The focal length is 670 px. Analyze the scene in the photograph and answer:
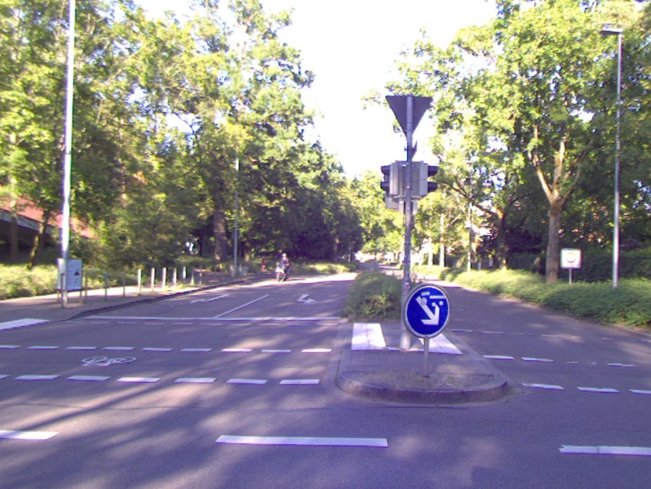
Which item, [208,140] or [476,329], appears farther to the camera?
[208,140]

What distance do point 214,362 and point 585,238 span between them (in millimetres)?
36707

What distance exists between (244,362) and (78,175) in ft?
61.5

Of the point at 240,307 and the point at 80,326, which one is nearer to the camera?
the point at 80,326

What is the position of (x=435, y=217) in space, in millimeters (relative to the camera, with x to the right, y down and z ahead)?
(11406, -2670, 68636)

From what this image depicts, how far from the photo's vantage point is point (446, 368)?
8.20 m

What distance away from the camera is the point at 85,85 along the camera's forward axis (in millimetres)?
24006

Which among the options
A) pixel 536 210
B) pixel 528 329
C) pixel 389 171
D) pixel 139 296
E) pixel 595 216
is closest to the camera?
pixel 389 171

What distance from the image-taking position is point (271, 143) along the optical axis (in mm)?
48218

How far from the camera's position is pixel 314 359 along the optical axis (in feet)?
32.2

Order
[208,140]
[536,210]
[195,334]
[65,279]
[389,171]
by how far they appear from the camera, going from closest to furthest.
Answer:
[389,171]
[195,334]
[65,279]
[208,140]
[536,210]

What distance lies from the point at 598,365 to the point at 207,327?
749 centimetres

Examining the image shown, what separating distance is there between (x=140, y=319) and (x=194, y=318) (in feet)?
3.83

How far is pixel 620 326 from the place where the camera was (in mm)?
16513

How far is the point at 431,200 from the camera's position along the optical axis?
70.1m

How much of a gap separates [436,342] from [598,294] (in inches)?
352

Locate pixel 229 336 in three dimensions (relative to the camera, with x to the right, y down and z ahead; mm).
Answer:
(-1758, 1617, 12357)

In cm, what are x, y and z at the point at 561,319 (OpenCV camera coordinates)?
(622, 191, 1728)

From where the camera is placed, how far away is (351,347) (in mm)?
10772

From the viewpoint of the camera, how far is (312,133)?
55.1 meters

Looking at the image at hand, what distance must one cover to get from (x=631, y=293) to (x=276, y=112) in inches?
1643

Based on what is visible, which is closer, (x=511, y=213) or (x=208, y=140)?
(x=208, y=140)

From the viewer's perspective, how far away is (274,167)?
5604cm
